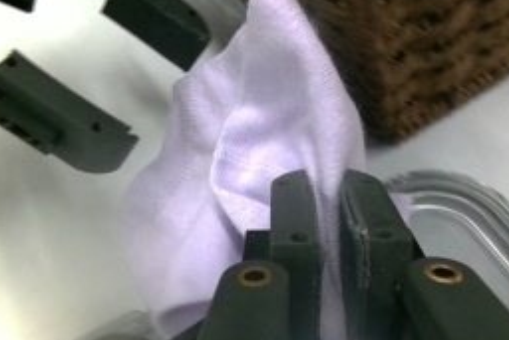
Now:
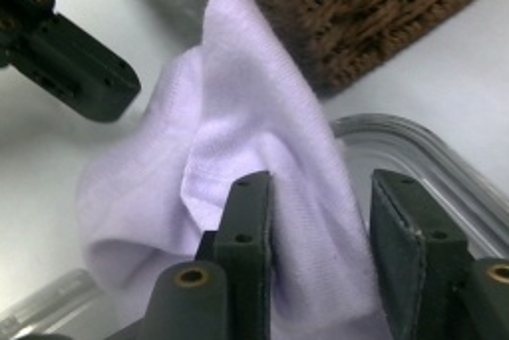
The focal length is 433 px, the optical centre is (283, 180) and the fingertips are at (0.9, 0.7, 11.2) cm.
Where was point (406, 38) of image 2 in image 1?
[476, 89]
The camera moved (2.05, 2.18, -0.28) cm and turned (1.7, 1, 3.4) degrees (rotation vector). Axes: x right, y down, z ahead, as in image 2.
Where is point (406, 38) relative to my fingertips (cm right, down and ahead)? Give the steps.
In image 1: (476, 89)
Lens distortion: small
Corrected for the turn = (476, 89) rotated by (-1.7, -1, -3.4) degrees = (461, 92)
Disparity in x = 461 - 406 = 55 px
Pixels from centre = 461 - 283 = 178 px
Depth = (focal length * move right - pixels from centre * move ahead) / disparity = (433 * 2.05 - 178 * (-0.28)) / 55 = (887.65 - (-49.84)) / 55 = 937.49 / 55 = 17.0 cm
Right of the camera = (x - centre x) * depth / focal length = (406 - 283) * 17.0 / 433 = 4.8 cm
Down from the camera = (y - centre y) * depth / focal length = (38 - 180) * 17.0 / 433 = -5.6 cm
From the fingertips = (right, down, depth) - fingertips = (4.8, -5.6, 17.0) - (0.9, 0.7, 11.2) = (3.9, -6.3, 5.8) cm
Between the fingers? no
